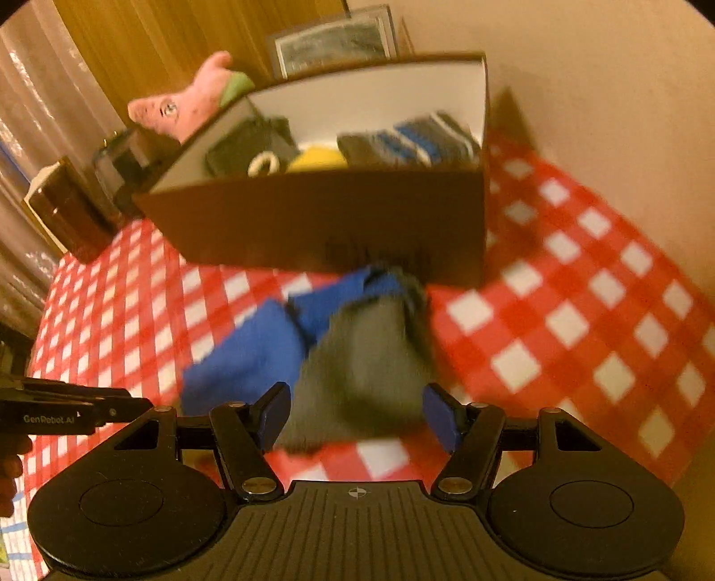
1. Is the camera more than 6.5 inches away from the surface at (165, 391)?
Yes
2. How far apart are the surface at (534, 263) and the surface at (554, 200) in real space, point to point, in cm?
9.0 centimeters
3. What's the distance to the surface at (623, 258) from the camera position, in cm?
22.3 centimeters
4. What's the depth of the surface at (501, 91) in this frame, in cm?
32.0 centimeters
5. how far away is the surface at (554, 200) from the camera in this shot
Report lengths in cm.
27.9 centimeters
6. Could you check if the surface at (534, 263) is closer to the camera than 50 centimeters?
Yes
